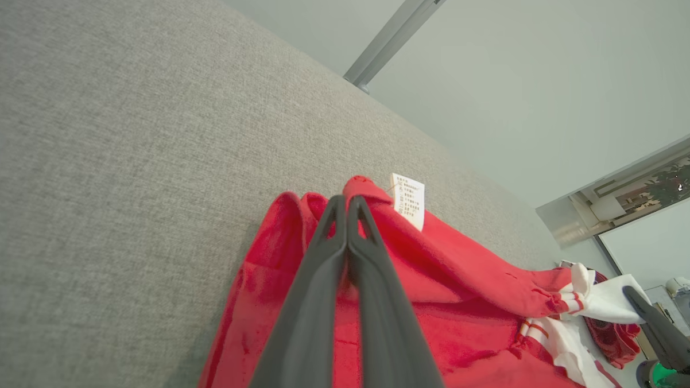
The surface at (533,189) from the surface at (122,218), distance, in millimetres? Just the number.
1271
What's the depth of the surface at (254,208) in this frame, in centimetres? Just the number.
15.6
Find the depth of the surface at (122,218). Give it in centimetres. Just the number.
11.4
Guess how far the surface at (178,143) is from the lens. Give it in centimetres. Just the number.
14.5
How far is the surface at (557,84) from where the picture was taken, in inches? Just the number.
28.2
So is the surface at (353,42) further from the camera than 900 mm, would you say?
no
